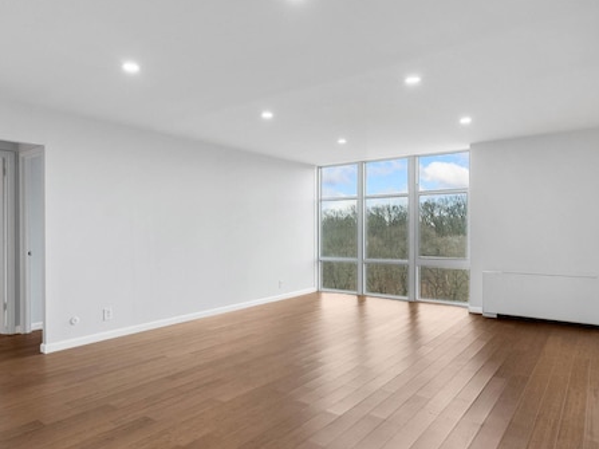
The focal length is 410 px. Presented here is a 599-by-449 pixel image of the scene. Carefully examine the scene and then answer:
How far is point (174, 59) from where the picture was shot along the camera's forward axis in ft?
10.9

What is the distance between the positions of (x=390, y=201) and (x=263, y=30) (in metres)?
5.65

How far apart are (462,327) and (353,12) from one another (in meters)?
4.38

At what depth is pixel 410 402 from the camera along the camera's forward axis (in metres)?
3.10

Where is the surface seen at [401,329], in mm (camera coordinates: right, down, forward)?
(1340, 1387, 5445)

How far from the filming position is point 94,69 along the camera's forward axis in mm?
3465

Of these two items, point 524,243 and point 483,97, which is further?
point 524,243

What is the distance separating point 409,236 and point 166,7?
6086mm

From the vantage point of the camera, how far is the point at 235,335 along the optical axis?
5.11 metres

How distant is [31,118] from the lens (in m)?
4.40

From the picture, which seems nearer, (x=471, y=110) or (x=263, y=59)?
(x=263, y=59)

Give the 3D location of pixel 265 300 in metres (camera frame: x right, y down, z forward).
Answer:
(-0.61, 1.39, 7.42)

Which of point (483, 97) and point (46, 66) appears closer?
point (46, 66)

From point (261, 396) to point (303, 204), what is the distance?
222 inches

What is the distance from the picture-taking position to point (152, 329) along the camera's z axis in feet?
17.7

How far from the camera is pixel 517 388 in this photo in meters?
3.41

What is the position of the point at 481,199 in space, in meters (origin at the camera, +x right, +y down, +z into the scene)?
(2.80, -0.38, 6.49)

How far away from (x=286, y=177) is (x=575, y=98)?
4832 mm

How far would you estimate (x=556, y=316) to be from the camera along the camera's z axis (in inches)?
228

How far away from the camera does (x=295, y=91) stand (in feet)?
13.6

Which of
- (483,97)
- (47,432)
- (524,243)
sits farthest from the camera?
(524,243)

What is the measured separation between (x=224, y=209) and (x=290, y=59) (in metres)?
3.68

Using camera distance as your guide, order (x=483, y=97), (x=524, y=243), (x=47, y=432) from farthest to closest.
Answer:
1. (x=524, y=243)
2. (x=483, y=97)
3. (x=47, y=432)
